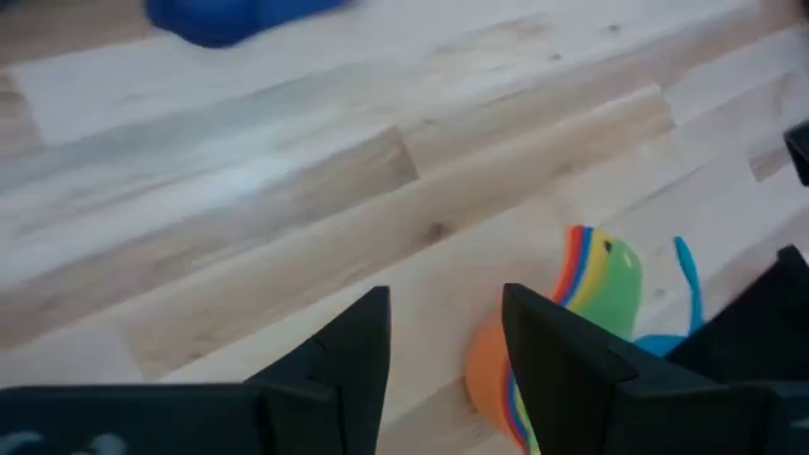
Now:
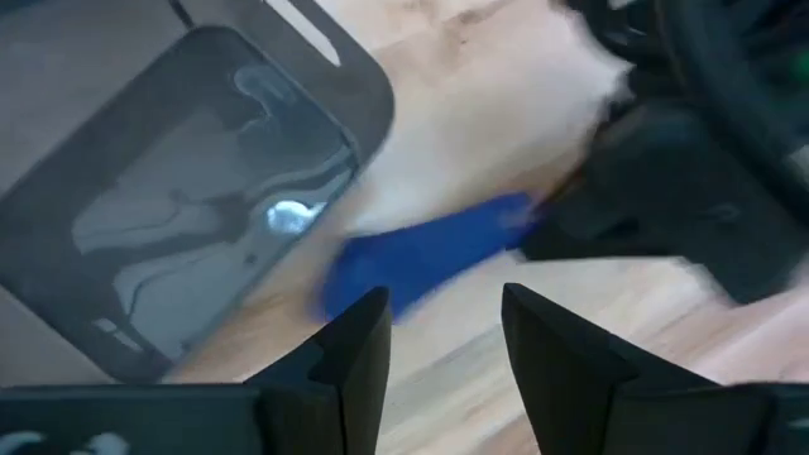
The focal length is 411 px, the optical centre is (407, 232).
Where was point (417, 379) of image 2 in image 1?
[227, 97]
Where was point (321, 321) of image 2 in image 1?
[122, 19]
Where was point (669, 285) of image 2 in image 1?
[475, 70]
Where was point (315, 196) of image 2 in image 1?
out of view
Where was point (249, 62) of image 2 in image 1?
out of view
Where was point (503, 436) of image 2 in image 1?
[313, 165]
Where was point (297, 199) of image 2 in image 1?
out of view
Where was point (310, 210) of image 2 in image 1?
out of view
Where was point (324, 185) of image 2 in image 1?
out of view
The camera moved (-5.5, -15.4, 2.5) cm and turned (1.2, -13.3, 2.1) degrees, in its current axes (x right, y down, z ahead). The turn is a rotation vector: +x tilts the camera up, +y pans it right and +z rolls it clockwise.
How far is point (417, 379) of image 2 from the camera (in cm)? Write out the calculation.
Match in image 1: (227, 97)
Lens distortion: small
Corrected for the turn = (227, 97) rotated by (-1.2, 13.3, -2.1) degrees = (328, 120)
Parallax in y = 120 − 379 = -259 px
Pixels from centre = 120 − 232 = -112 px
Depth = (focal length × move down − pixels from centre × move ahead) ÷ parallax = (411 × (-15.4) − (-112) × 2.5) ÷ (-259) = (-6329.4 − (-280)) ÷ (-259) = -6049.4 ÷ (-259) = 23.4 cm
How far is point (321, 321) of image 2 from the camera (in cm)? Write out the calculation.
Match in image 1: (122, 19)
Lens distortion: small
Corrected for the turn = (122, 19) rotated by (-1.2, 13.3, -2.1) degrees = (241, 62)
Parallax in y = 62 − 321 = -259 px
Pixels from centre = 62 − 232 = -170 px
Depth = (focal length × move down − pixels from centre × move ahead) ÷ parallax = (411 × (-15.4) − (-170) × 2.5) ÷ (-259) = (-6329.4 − (-425)) ÷ (-259) = -5904.4 ÷ (-259) = 22.8 cm
